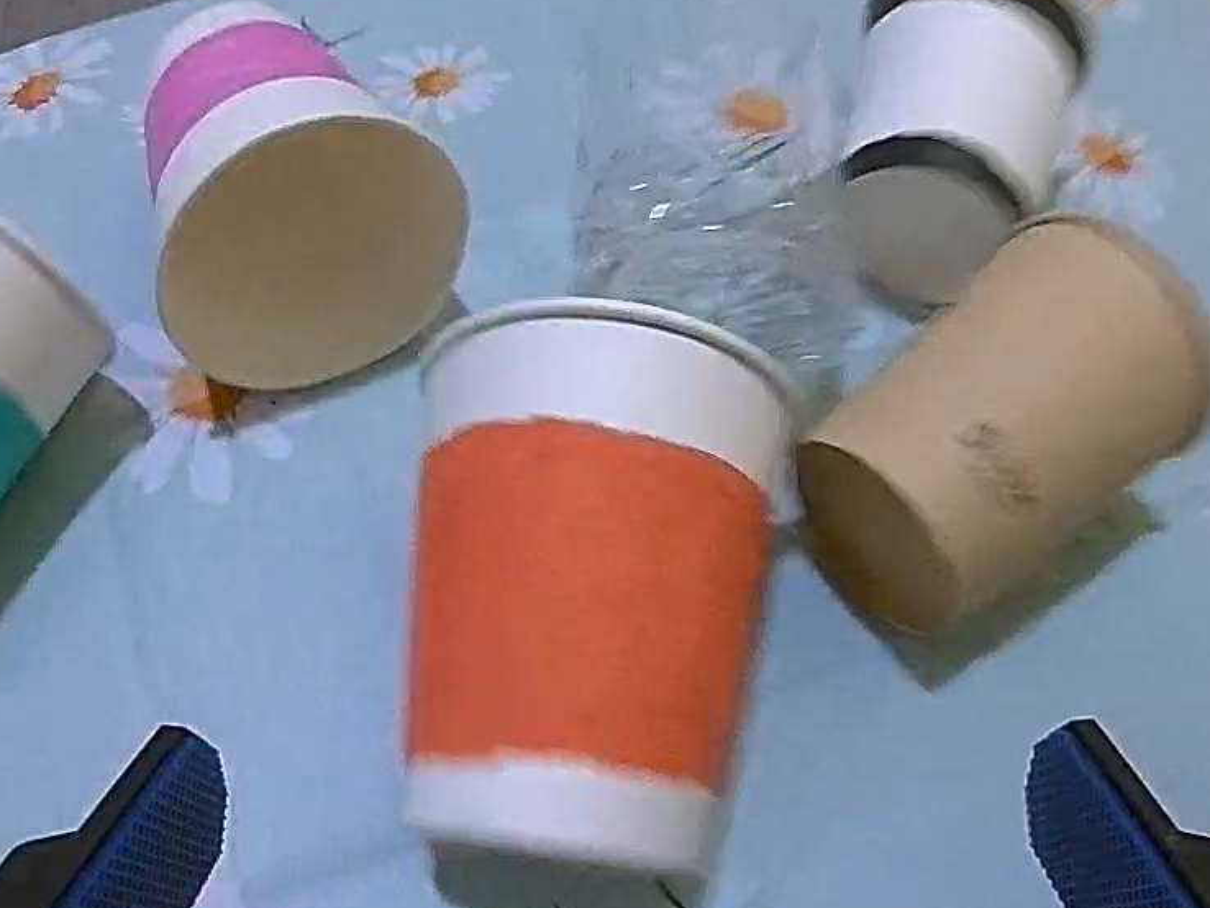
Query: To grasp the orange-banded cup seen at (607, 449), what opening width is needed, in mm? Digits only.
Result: 61
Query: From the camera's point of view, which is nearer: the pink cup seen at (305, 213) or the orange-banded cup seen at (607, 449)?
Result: orange-banded cup
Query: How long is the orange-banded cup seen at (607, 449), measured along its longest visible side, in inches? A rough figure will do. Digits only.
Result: 4
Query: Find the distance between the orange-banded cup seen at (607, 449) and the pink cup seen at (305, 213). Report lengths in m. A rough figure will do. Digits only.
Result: 0.09
